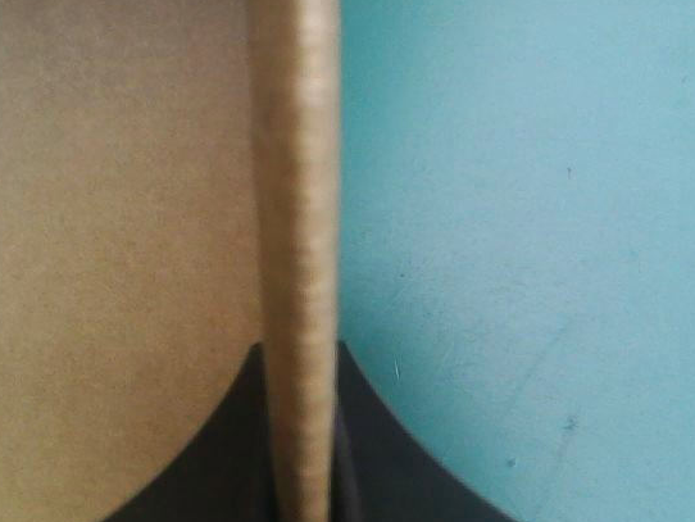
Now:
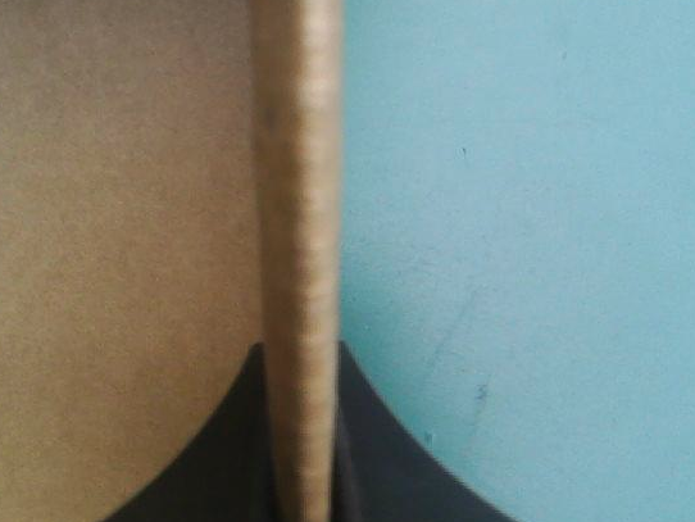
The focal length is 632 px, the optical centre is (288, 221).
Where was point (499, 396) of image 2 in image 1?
[590, 429]
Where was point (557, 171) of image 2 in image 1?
[670, 197]
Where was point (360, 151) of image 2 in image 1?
[458, 162]
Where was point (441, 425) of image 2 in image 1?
[525, 452]
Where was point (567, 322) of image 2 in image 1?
[671, 358]
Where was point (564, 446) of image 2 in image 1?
[657, 489]
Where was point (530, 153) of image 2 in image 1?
[642, 176]
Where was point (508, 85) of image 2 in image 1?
[622, 103]
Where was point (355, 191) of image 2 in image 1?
[450, 202]
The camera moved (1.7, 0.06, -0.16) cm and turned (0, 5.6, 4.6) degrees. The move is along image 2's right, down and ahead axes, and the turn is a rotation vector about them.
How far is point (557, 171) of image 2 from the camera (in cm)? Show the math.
Same point in image 1: (670, 197)
Lens distortion: small
Corrected for the turn = (670, 197) rotated by (0, -5.6, -4.6) degrees = (587, 172)
Parallax in x = 587 - 557 = 30 px
Pixels from centre = 587 - 288 = 299 px
Depth = (focal length * move right - pixels from centre * move ahead) / parallax = (632 * 1.7 - 299 * (-0.16)) / 30 = (1074.4 - (-47.84)) / 30 = 1122.24 / 30 = 37.4 cm
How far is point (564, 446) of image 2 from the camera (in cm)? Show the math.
Same point in image 1: (657, 489)
Lens distortion: small
Corrected for the turn = (657, 489) rotated by (0, -5.6, -4.6) degrees = (597, 449)
Parallax in x = 597 - 564 = 33 px
Pixels from centre = 597 - 288 = 309 px
Depth = (focal length * move right - pixels from centre * move ahead) / parallax = (632 * 1.7 - 309 * (-0.16)) / 33 = (1074.4 - (-49.44)) / 33 = 1123.84 / 33 = 34.1 cm
